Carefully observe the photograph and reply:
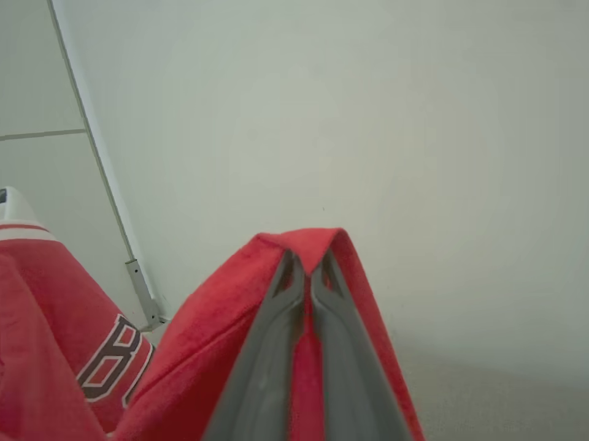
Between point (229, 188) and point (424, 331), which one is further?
point (229, 188)

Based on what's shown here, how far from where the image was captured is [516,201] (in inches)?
17.71

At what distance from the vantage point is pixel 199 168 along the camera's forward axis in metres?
0.80

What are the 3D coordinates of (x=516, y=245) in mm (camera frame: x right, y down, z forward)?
(367, 41, 466)

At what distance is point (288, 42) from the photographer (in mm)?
595

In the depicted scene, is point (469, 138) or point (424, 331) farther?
point (424, 331)

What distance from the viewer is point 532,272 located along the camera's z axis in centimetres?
46.2

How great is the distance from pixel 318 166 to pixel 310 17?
11.05 inches

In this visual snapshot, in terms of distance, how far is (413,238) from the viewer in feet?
1.87

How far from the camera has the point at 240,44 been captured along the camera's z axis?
2.159 ft

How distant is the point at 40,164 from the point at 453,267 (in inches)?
42.49

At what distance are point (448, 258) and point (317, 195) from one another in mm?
293

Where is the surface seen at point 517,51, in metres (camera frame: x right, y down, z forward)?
(0.320, -0.244, 0.397)

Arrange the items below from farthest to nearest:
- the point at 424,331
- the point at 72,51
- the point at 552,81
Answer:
the point at 72,51 → the point at 424,331 → the point at 552,81

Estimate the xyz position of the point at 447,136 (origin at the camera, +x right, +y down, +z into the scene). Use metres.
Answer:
(0.257, -0.141, 0.485)

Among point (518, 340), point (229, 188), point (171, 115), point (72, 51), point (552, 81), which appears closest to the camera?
point (552, 81)

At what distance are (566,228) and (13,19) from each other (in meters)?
1.32

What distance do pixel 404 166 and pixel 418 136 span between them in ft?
0.19

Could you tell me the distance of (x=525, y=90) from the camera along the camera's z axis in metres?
0.41

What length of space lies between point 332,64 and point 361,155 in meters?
0.18

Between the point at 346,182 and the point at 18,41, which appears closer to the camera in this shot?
the point at 346,182

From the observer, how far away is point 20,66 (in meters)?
0.81

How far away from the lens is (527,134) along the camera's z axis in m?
0.42
